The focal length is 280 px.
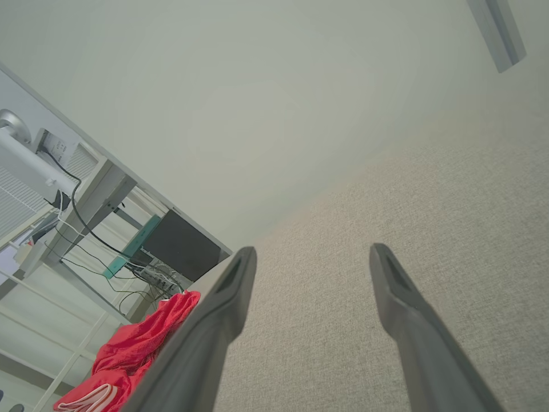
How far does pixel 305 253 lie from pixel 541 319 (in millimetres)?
258

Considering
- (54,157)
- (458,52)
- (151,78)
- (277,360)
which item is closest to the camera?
(277,360)

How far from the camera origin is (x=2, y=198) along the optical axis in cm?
237.2

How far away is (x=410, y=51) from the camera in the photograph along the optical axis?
1.961 feet

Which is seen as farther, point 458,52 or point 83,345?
point 83,345

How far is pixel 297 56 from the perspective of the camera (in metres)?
0.659

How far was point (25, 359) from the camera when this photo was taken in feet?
6.386

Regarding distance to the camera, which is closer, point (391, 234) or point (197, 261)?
point (391, 234)

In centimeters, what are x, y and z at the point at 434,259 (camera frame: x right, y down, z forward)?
(12.7, 4.2, 20.9)

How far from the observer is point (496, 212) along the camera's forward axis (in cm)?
19.7

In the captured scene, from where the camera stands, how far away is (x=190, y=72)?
73.4 centimetres

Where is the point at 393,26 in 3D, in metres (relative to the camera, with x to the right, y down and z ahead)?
(0.246, -0.373, 0.584)

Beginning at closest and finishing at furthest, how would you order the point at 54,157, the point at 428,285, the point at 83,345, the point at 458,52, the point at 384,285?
the point at 384,285
the point at 428,285
the point at 458,52
the point at 54,157
the point at 83,345

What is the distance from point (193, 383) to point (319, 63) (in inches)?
27.76

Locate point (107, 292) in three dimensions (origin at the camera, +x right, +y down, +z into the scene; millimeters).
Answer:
(-1307, 683, 2327)

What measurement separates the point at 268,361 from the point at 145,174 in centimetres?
81.4

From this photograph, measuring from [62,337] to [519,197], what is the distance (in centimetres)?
278.8

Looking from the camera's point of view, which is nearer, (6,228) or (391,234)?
(391,234)

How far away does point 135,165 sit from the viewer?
928 millimetres

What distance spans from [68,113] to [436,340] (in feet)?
3.460

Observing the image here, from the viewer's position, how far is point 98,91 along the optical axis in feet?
2.665

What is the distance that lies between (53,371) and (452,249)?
2.701m

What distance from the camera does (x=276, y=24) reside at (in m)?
0.636
